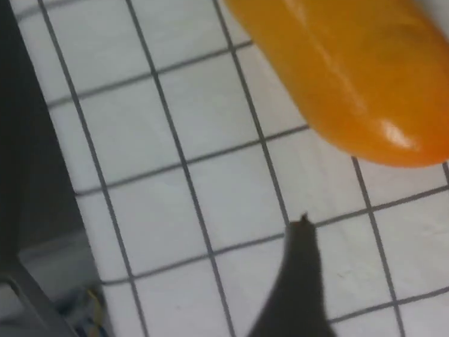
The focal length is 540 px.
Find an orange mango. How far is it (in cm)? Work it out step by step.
Pixel: (350, 52)
Edge pixels: (292, 97), (420, 9)
Span in pixels = sqrt((420 - 292)^2 + (97 - 9)^2) = 155 px
Actual span: about 6.5 cm
Depth = focal length * actual span / span in pixels = 540 * 6.5 / 155 = 22.6 cm
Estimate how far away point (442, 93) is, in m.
0.216
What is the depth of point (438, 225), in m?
0.266
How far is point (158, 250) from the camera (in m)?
0.272
